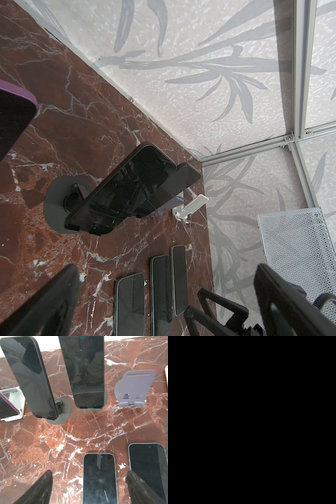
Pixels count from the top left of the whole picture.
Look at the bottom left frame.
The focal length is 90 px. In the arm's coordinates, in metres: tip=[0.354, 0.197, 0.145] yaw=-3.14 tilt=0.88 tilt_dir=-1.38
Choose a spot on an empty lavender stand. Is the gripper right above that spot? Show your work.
Empty lavender stand: at (134, 387)
Where the gripper would land: (100, 468)
Error right in the picture ≈ 0.088 m
Error up in the picture ≈ 0.150 m
Picture right, in the arm's axes = (cos(yaw), sin(yaw)) = (cos(-3.14), sin(-3.14)) = (-1.000, -0.002)
Picture up, in the arm's axes = (-sin(yaw), cos(yaw)) = (0.002, -1.000)
Move = error right * picture right + error up * picture up = 0.088 * (-1.000, -0.002) + 0.150 * (0.002, -1.000) = (-0.088, -0.150) m
Target = tip + move = (0.354, 0.197) + (-0.088, -0.150) = (0.266, 0.047) m
Distance to move = sqrt((-0.088)^2 + (-0.150)^2) = 0.174 m
Lined up (within 0.02 m)? 0.174 >= 0.02, so no
